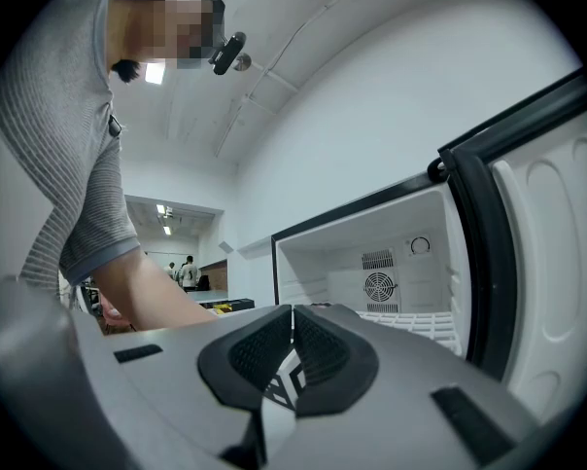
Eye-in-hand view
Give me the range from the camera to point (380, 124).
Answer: 0.7 m
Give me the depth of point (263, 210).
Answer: 1.6 m
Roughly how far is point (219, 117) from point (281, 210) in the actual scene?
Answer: 1.9 m
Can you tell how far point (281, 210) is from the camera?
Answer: 1.4 m
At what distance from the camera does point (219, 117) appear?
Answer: 1.7 m
